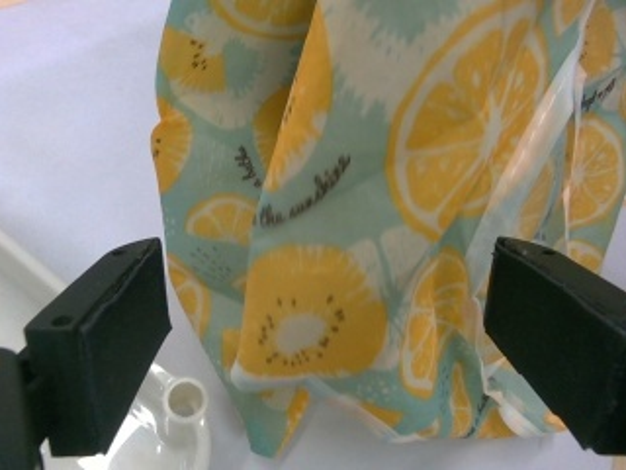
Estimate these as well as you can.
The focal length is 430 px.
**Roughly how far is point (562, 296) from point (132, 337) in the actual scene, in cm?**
approximately 7.7 cm

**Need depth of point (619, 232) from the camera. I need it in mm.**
approximately 356 mm

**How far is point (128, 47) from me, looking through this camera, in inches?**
approximately 12.8 in

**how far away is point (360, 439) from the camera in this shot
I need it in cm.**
approximately 19.8 cm

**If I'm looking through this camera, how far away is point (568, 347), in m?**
approximately 0.073 m

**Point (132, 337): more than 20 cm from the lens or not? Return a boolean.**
false

